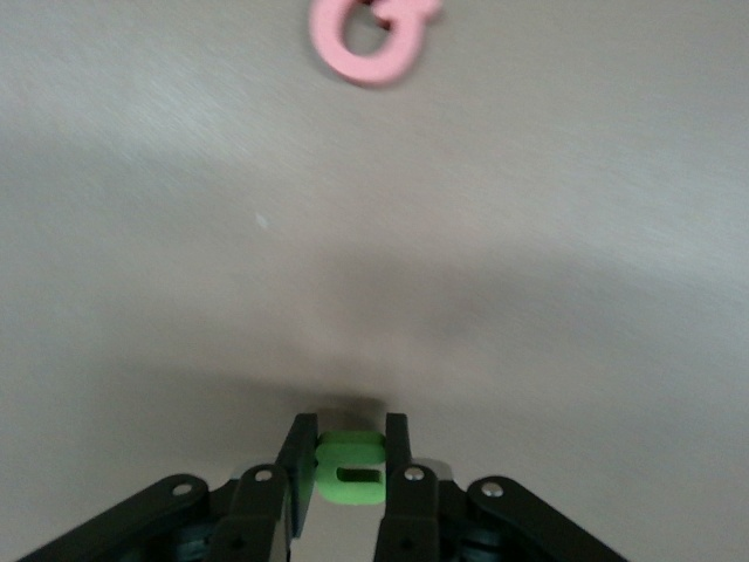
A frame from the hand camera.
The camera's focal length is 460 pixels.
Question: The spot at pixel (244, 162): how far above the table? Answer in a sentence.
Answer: It's 0.0 centimetres up.

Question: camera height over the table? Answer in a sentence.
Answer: The camera is at 15.8 centimetres.

